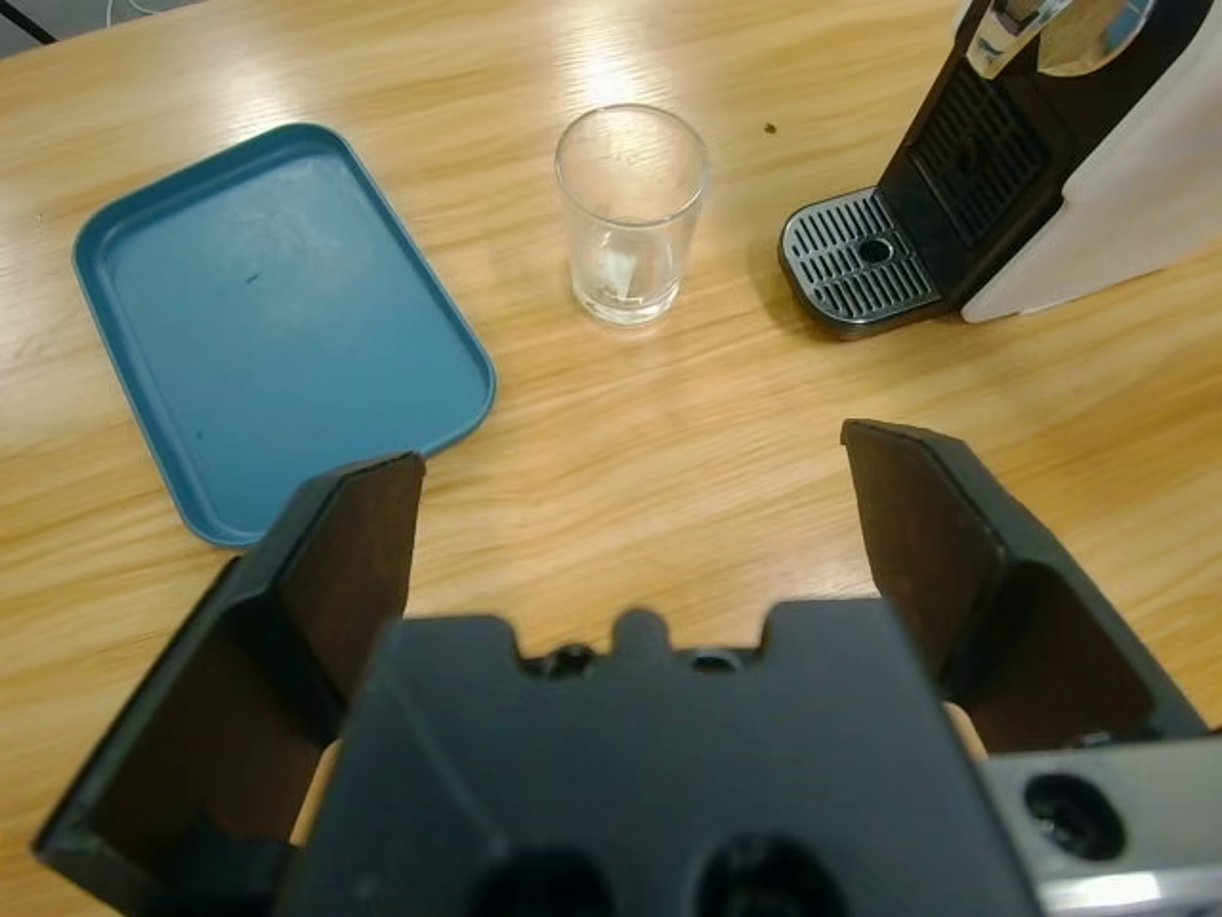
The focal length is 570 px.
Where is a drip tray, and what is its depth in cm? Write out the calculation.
Position in the image: (854, 268)
Opposite edges: (816, 203), (887, 327)
Size in pixels = sqrt((887 - 816)**2 + (327 - 203)**2) = 143 px
True size ~ 8.7 cm
Distance from the camera = focal length * true size / size in pixels = 570 * 8.7 / 143 = 34.7 cm
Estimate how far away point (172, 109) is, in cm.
36.1
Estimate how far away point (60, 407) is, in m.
0.301
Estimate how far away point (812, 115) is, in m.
0.388
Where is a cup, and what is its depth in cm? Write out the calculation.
Position in the image: (631, 161)
Opposite edges: (566, 213), (697, 213)
Size in pixels = 697 - 566 = 131 px
True size ~ 6.2 cm
Distance from the camera = focal length * true size / size in pixels = 570 * 6.2 / 131 = 27.0 cm
